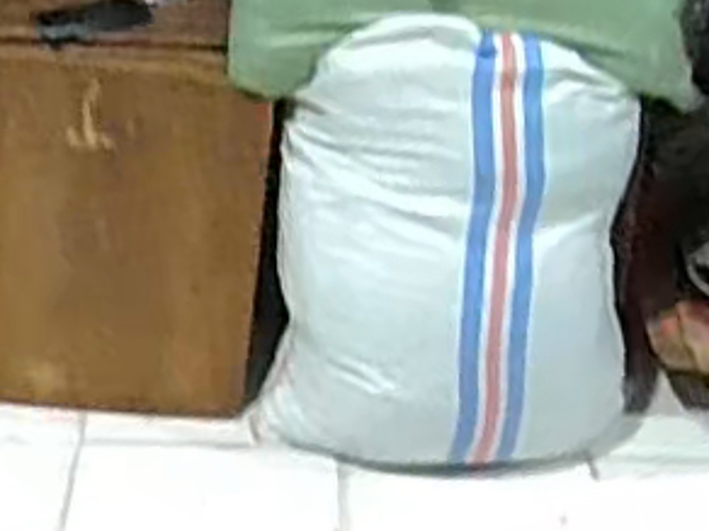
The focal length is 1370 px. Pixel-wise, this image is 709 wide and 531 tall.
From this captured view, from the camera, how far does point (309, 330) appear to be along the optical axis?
2.13 meters

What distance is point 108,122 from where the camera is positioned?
81.04 inches

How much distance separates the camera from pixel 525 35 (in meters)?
1.89

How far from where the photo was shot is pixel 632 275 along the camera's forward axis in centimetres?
231.2

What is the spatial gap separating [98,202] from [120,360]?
0.867ft

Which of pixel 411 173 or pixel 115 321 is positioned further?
pixel 115 321

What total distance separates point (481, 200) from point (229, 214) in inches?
16.28

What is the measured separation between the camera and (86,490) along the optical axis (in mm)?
2075

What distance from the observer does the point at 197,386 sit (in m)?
2.21

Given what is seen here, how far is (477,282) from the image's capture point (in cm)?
196.6

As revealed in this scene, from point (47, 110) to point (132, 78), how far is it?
142mm

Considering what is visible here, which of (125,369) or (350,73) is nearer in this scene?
(350,73)

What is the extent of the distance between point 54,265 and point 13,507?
0.38 m

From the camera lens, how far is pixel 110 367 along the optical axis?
2.20 m

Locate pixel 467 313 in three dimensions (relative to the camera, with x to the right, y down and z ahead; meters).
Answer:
(0.163, 0.070, 1.986)

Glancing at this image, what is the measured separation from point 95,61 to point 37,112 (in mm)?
122

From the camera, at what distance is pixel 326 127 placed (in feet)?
6.56

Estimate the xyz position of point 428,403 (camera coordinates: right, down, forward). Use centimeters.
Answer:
(11.1, 20.7, 206.6)

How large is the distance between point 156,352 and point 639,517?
106.0 cm

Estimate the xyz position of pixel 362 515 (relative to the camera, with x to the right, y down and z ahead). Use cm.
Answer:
(1.3, 37.1, 205.3)

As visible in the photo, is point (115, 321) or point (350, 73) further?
point (115, 321)
